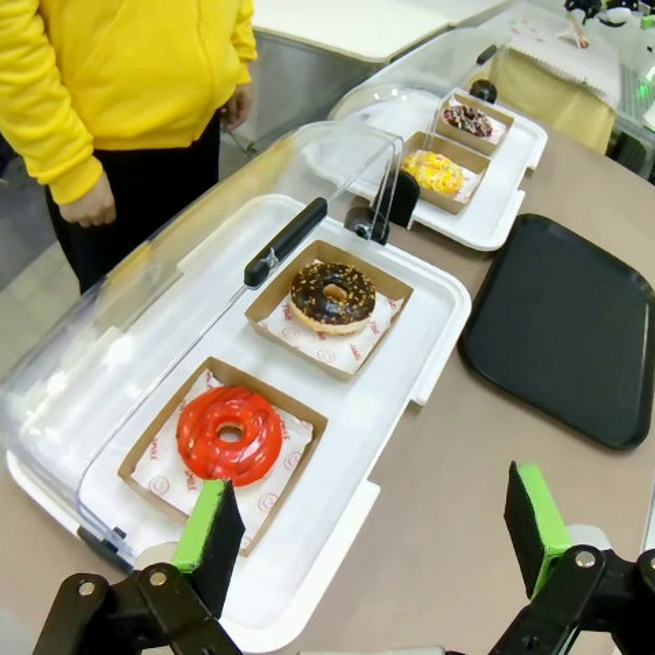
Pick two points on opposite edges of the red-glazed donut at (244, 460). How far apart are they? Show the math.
Physical size ~ 8.9 cm
Edge pixels: (179, 422), (280, 447)
Apparent size = sqrt((280 - 179)**2 + (447 - 422)**2) = 104 px
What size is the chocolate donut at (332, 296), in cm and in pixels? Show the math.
Physical size ~ 8.9 cm
Edge pixels: (291, 295), (374, 301)
Apparent size = sqrt((374 - 291)**2 + (301 - 295)**2) = 83 px
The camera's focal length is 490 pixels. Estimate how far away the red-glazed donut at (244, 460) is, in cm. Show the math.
Distance from the camera = focal length * physical size / apparent size = 490 * 8.9 / 104 = 41.9 cm
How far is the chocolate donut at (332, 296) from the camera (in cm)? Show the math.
Distance from the camera = focal length * physical size / apparent size = 490 * 8.9 / 83 = 52.5 cm
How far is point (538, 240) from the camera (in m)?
0.689
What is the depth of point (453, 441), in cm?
47.6
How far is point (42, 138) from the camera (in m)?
0.510
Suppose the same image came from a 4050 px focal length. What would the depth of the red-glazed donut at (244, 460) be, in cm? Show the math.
Distance from the camera = focal length * physical size / apparent size = 4050 * 8.9 / 104 = 346.6 cm
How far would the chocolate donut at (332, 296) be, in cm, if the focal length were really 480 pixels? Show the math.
Distance from the camera = focal length * physical size / apparent size = 480 * 8.9 / 83 = 51.5 cm
